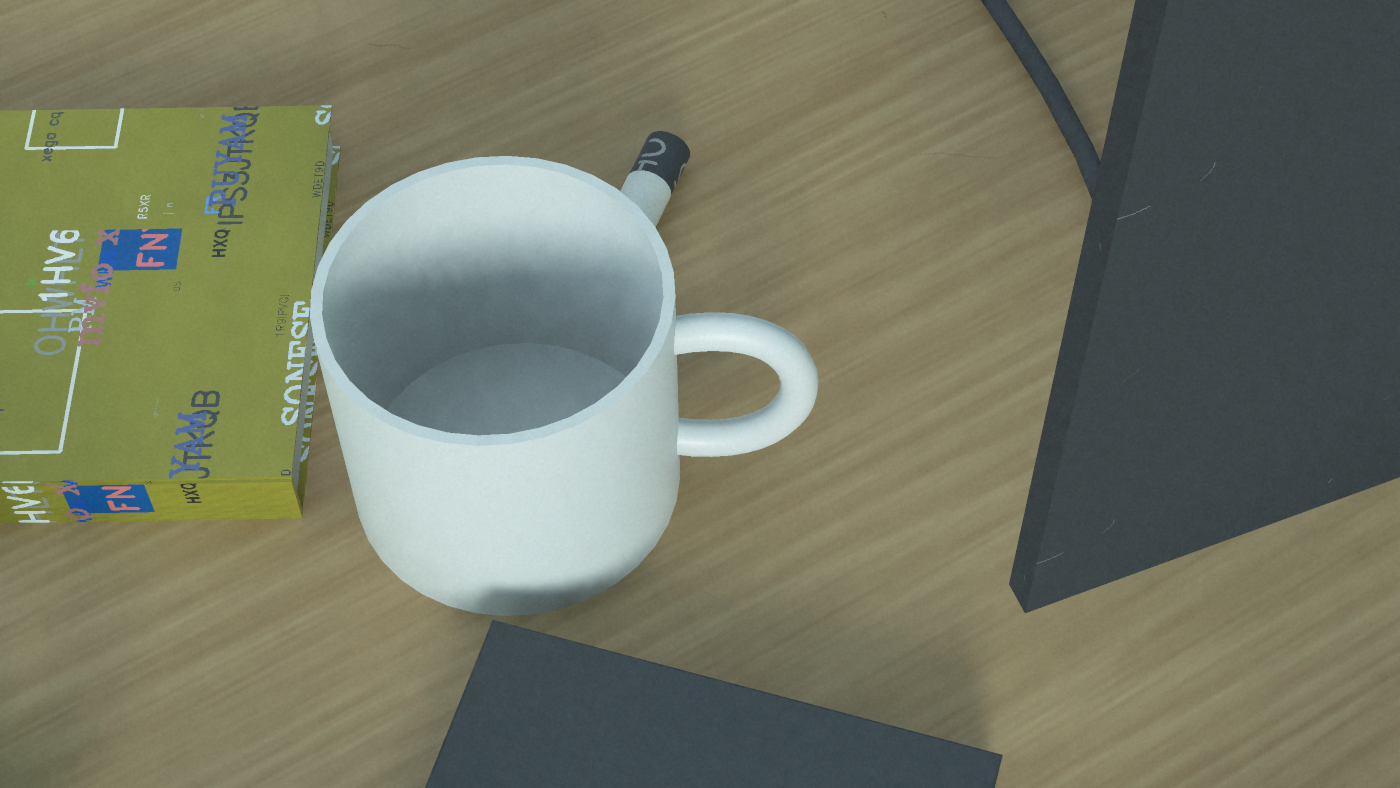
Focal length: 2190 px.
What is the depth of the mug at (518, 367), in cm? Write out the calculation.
Actual size ≈ 11.8 cm
Endpoints: (372, 198), (662, 533)
Apparent size = √((662 - 372)² + (533 - 198)²) = 443 px
Distance from the camera = focal length × actual size / apparent size = 2190 × 11.8 / 443 = 58.3 cm
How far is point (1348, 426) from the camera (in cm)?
47.1
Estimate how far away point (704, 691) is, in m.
0.544
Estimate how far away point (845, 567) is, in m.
0.590
